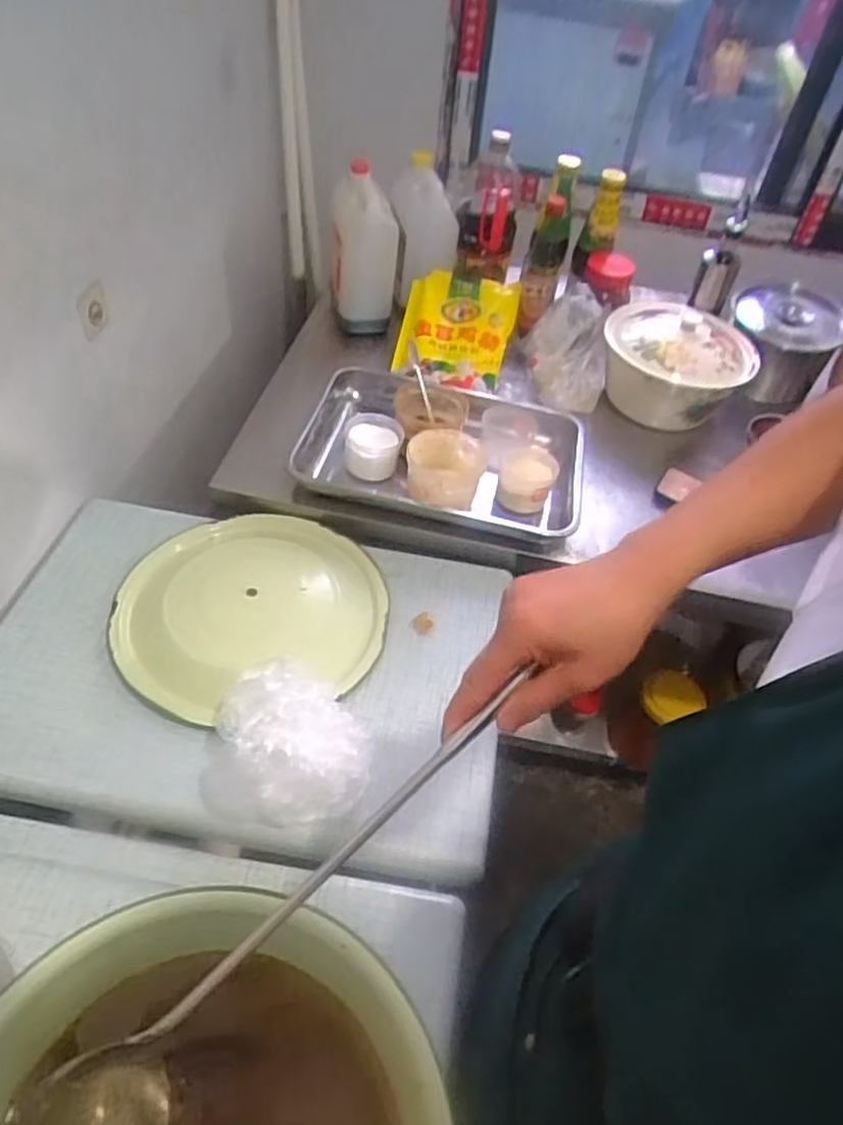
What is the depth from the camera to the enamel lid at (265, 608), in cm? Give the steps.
Opposite edges: (107, 625), (387, 623)
True size across the line of sight ≈ 32.3 cm
Apparent size = √((387 − 107)² + (625 − 623)²) = 280 px
Focal length ≈ 730 px
Depth = focal length × true size ÷ apparent size = 730 × 32.3 ÷ 280 = 84.2 cm
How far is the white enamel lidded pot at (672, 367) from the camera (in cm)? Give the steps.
Opposite edges: (605, 366), (760, 366)
True size across the line of sight ≈ 24.1 cm
Apparent size = 760 − 605 = 155 px
Depth = focal length × true size ÷ apparent size = 730 × 24.1 ÷ 155 = 113.5 cm
